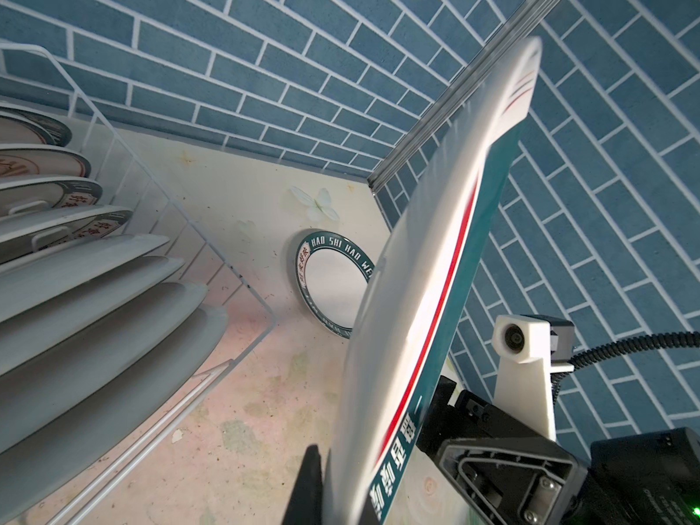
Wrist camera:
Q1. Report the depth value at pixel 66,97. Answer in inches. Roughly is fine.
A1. About 15 inches

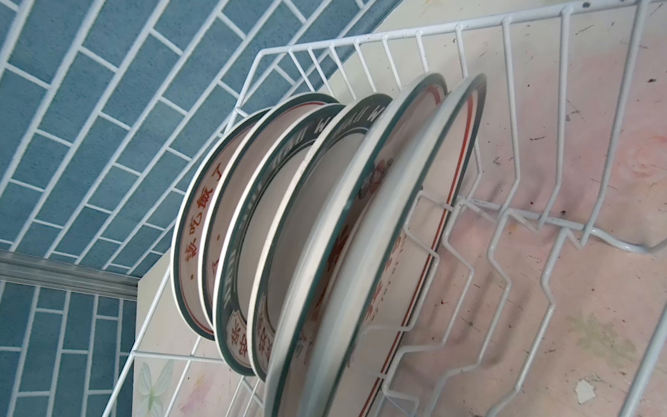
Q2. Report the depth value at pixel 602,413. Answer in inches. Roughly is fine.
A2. About 6 inches

